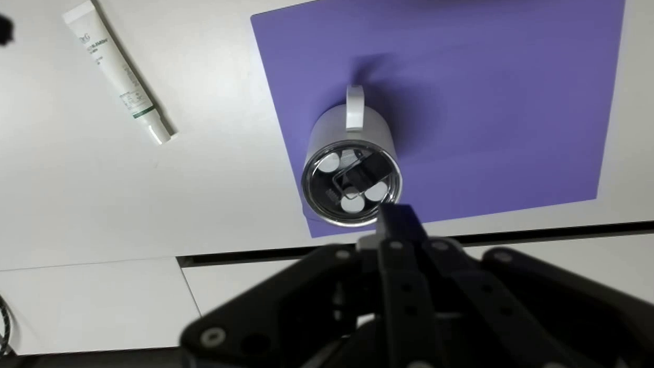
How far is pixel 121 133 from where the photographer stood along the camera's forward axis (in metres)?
0.42

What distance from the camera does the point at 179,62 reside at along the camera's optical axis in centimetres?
37.8

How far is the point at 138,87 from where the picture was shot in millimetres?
381

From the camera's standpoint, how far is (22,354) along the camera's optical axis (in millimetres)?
622

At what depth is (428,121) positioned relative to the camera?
39.3 centimetres

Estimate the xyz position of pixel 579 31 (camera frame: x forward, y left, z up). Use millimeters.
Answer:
(344, -225, 136)

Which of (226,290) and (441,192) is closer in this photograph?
(441,192)

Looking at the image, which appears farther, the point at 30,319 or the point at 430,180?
the point at 30,319

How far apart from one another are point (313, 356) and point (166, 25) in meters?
0.35

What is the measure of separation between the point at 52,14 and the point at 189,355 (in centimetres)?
41.0

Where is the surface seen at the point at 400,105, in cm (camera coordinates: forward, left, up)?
(38.7, -7.3, 7.8)

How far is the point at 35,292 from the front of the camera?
0.55 metres

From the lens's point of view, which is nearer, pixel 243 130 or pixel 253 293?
pixel 253 293

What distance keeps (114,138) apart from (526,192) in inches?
18.05

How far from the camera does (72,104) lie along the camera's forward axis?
404 mm

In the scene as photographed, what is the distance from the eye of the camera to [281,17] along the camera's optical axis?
1.152ft

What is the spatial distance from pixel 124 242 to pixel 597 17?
567 millimetres

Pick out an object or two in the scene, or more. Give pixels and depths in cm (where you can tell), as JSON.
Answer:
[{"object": "white tube", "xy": [115, 72], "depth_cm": 36.8}, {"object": "black slider", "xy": [369, 172], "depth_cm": 31.9}, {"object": "clear lid", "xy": [323, 188]}]
